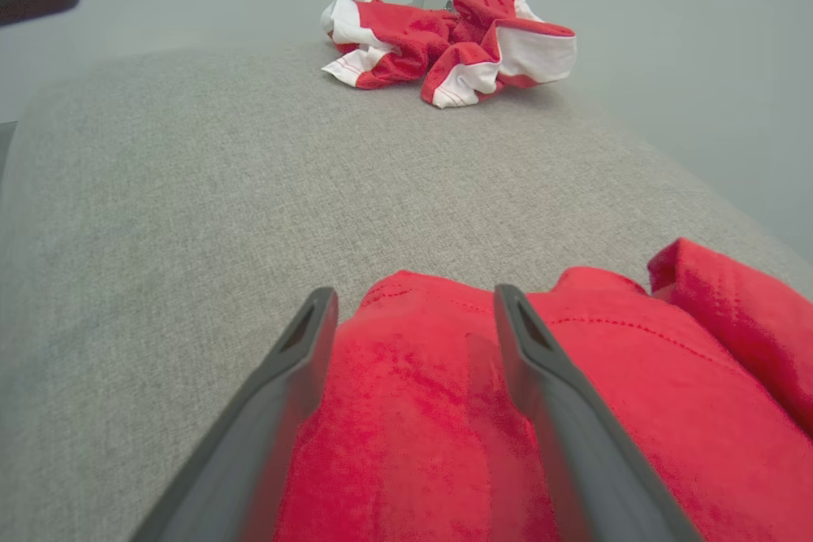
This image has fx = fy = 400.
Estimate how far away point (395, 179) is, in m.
0.236
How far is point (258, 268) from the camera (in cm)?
18.7
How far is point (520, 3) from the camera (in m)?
0.357
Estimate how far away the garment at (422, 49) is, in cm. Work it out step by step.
Real size ≈ 17.4 cm
Edge pixels: (340, 57), (574, 36)
Apparent size = sqrt((574 - 340)^2 + (57 - 36)^2) = 235 px
Depth = focal length * real size / apparent size = 400 * 17.4 / 235 = 29.6 cm
